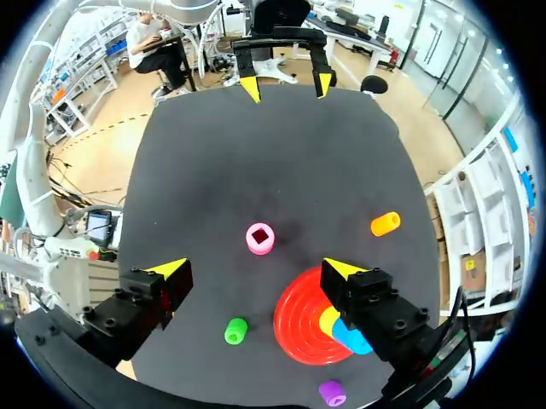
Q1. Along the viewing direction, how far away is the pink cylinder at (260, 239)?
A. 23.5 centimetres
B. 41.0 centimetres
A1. A

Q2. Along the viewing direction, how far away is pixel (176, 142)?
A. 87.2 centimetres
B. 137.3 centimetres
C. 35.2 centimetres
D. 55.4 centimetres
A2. C

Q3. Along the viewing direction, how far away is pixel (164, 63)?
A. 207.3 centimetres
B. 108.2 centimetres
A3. B

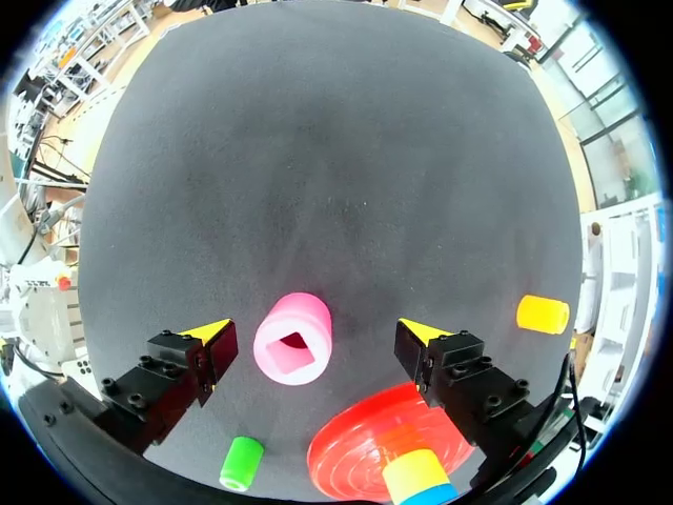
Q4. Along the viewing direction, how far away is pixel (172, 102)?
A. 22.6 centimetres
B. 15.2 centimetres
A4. B

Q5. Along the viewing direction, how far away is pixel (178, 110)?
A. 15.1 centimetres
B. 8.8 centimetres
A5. A

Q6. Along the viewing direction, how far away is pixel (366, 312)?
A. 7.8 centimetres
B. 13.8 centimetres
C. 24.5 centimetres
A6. B

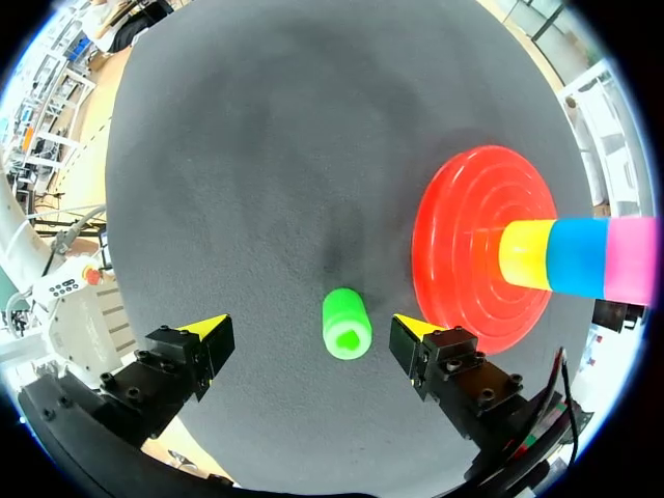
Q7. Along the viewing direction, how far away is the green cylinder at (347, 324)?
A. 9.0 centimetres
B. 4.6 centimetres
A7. A

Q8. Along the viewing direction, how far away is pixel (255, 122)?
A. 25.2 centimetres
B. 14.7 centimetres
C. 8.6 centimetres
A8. B

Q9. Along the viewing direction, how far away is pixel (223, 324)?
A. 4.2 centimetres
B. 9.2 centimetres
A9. B

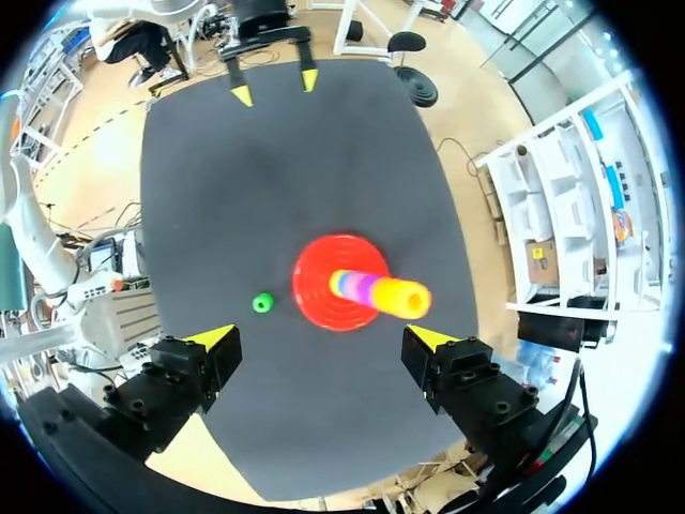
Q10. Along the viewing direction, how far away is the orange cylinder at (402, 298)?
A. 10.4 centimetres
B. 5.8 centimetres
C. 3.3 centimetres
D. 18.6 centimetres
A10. D

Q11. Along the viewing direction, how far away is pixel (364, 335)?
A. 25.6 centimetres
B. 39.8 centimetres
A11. B

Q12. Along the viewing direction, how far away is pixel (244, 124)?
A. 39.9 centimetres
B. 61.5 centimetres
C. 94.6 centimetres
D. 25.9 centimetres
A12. A

